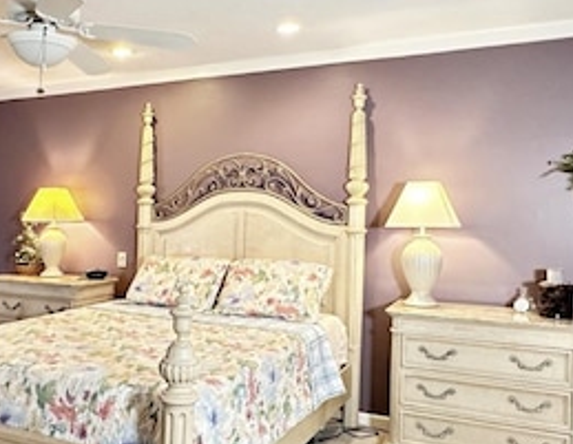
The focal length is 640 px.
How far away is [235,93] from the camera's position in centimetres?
468

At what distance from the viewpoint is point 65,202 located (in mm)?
4889

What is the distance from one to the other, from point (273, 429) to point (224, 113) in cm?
252

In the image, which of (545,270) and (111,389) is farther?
(545,270)

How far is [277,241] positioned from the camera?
443cm

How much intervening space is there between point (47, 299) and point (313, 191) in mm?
2098

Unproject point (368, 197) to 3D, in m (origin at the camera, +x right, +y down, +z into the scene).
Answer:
(0.51, -0.17, 4.34)

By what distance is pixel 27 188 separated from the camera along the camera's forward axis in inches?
214

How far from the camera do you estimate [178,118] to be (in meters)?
4.84

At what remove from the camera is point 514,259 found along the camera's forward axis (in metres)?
4.03

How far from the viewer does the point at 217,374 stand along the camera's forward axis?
2.64m

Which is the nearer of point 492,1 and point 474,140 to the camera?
point 492,1

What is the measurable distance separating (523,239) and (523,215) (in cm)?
14

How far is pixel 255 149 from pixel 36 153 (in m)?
2.11

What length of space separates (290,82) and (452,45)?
1079mm

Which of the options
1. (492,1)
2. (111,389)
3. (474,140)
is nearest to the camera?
(111,389)

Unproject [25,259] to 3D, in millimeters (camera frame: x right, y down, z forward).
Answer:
(-2192, 310, 5119)

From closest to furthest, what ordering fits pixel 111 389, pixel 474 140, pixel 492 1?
1. pixel 111 389
2. pixel 492 1
3. pixel 474 140

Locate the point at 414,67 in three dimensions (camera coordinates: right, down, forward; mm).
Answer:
(789, -1000, 4217)

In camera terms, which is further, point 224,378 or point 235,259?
point 235,259

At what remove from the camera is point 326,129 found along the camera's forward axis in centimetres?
444

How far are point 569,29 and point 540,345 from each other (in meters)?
1.78

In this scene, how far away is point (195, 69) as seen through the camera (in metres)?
4.73
